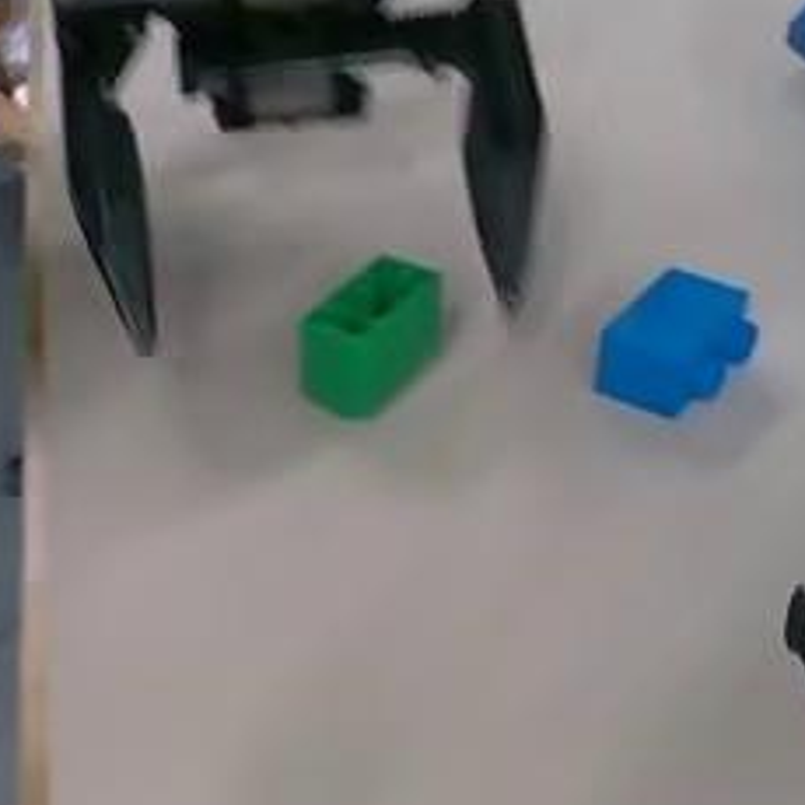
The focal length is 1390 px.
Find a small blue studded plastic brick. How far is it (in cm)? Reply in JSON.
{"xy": [670, 351], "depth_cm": 27.9}
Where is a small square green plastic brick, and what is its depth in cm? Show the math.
Position in the image: (372, 334)
Edges: (309, 397), (435, 271)
Apparent size = √((435 - 309)² + (397 - 271)²) = 178 px
Real size ≈ 3.7 cm
Distance = focal length × real size / apparent size = 1390 × 3.7 / 178 = 28.9 cm
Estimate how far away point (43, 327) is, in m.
0.323
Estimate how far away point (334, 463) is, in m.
0.282
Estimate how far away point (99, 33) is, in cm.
30.8
